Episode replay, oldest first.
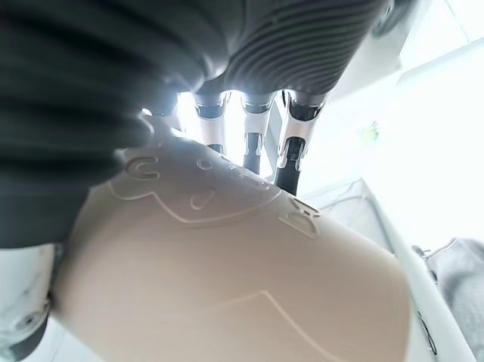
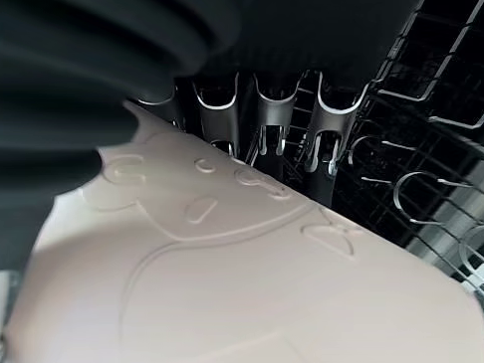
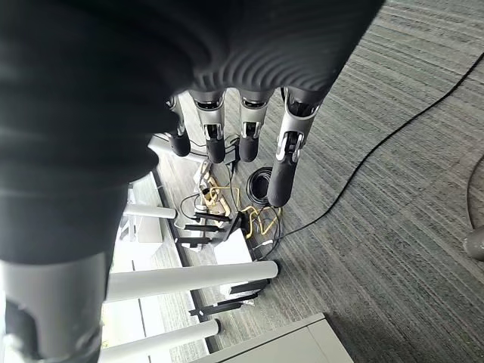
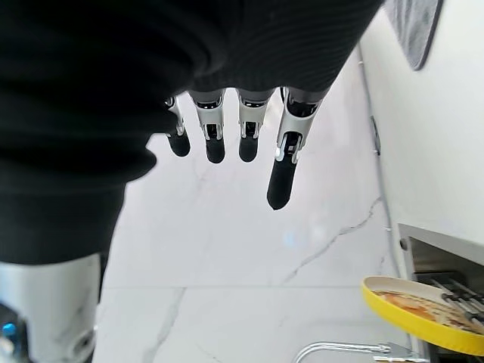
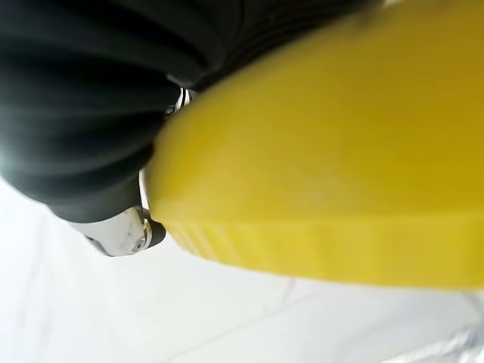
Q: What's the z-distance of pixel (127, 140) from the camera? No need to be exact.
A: roughly 5 cm
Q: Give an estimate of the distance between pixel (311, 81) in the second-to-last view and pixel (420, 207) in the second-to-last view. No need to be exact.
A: roughly 46 cm
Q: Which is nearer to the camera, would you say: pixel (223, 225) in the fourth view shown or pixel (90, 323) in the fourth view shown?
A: pixel (90, 323) in the fourth view shown
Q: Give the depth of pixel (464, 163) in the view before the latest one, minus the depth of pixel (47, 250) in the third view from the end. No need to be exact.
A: 22 cm
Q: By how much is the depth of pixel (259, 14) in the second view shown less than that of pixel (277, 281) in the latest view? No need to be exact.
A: 48 cm
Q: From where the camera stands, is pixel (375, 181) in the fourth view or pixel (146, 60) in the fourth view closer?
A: pixel (146, 60) in the fourth view
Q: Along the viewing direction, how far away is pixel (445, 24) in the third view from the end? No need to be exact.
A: roughly 56 cm
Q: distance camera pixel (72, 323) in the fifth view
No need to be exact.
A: roughly 66 cm
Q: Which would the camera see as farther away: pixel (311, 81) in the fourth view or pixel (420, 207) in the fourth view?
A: pixel (420, 207) in the fourth view
